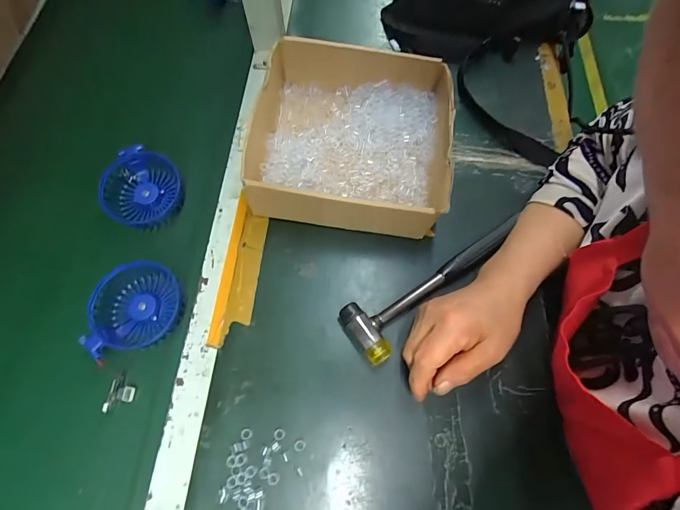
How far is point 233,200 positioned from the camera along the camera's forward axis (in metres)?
0.43

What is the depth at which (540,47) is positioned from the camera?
514 mm

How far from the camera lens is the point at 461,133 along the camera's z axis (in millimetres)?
466

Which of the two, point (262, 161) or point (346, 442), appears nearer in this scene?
point (346, 442)

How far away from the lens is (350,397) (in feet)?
1.15

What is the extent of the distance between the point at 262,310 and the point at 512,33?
0.49 metres

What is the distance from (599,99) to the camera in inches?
51.10

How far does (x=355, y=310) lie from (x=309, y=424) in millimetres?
113

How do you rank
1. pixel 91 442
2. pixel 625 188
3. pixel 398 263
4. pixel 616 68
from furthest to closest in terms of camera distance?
1. pixel 616 68
2. pixel 91 442
3. pixel 398 263
4. pixel 625 188

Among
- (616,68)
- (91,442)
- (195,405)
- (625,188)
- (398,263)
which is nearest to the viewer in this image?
(625,188)

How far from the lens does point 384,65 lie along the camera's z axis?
42.9cm

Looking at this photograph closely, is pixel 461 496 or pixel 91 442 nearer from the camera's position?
pixel 461 496

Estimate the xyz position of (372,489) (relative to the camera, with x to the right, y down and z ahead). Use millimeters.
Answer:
(29, 206, 320)

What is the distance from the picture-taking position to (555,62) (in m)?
0.52

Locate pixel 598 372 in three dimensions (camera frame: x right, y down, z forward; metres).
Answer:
(0.201, 0.092, 0.283)

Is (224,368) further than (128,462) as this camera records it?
No

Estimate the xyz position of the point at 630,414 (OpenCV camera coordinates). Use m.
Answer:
(0.188, 0.104, 0.236)

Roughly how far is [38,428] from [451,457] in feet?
1.65

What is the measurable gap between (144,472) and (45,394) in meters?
0.17

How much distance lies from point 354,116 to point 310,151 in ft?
0.24

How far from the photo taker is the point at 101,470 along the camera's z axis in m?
0.48

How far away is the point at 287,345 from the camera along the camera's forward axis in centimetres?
36.7

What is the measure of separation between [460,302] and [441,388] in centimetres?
7.8
